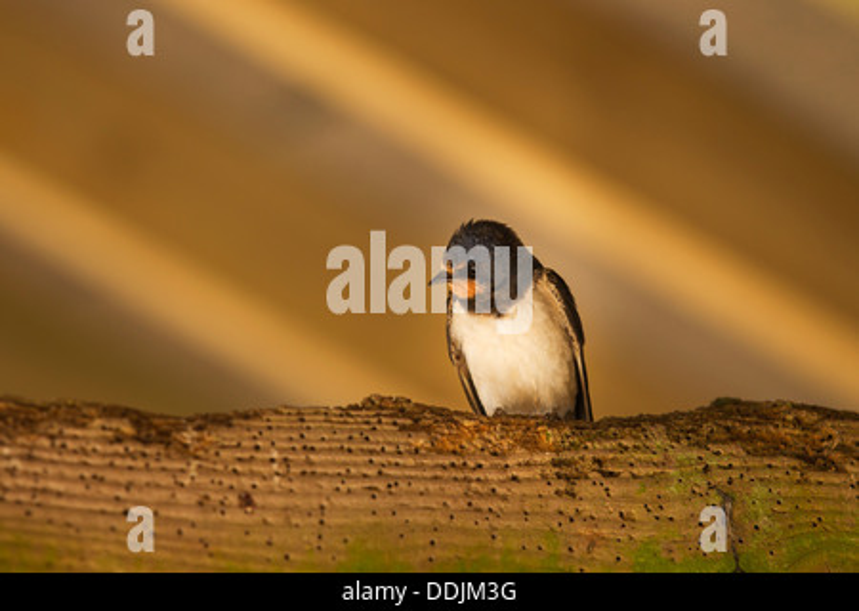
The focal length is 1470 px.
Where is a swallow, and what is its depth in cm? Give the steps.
Pixel: (512, 354)
Edge pixels: (462, 226), (554, 415)
Span in the image = √((554 − 462)² + (415 − 226)²) = 210 px
Actual span ≈ 10.3 cm
Distance from the camera = focal length × actual span / span in the image = 1470 × 10.3 / 210 = 72.1 cm
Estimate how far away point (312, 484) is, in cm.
48.3
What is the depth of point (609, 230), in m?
0.785
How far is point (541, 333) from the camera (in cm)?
71.5
